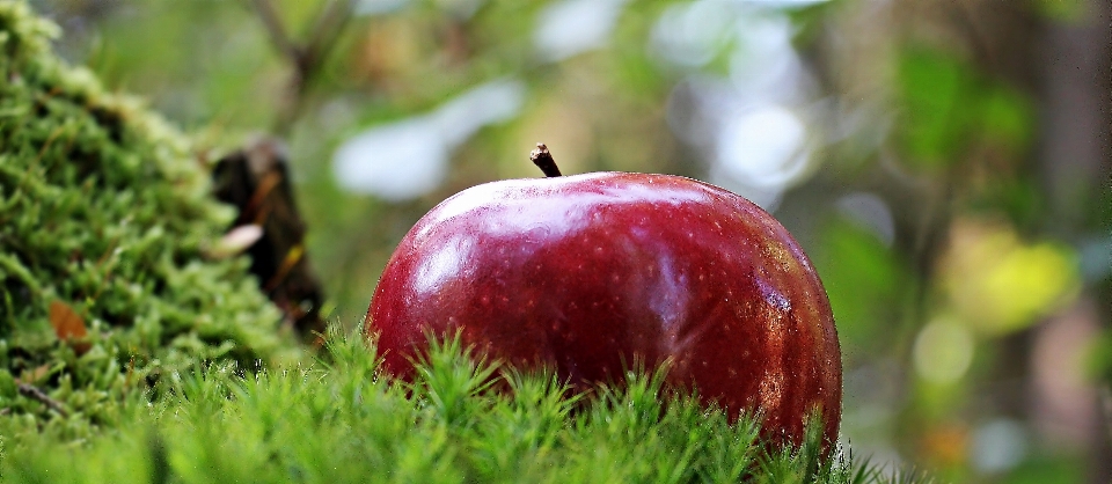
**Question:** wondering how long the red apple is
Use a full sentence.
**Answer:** In the real world, the longest dimension of the red apple is about 75 mm.

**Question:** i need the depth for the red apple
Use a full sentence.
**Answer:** As far as I can tell, the red apple is 216 mm from the camera.

